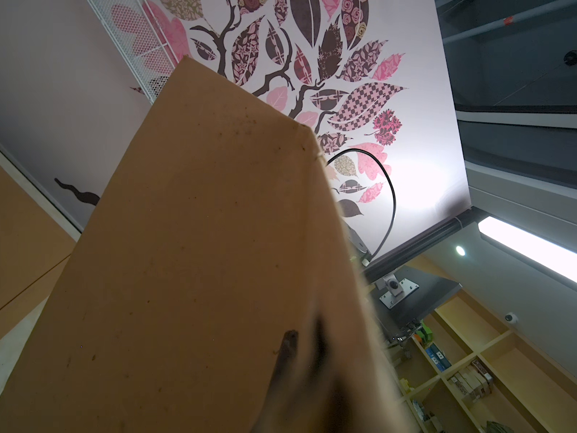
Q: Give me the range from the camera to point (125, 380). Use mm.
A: 120 millimetres
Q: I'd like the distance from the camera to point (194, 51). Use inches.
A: 19.5 inches
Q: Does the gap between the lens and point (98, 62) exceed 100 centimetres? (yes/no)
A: No
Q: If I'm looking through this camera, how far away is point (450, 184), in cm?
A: 70.7 centimetres
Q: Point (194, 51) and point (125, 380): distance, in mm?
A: 555 millimetres
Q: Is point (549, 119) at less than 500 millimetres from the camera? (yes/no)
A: No
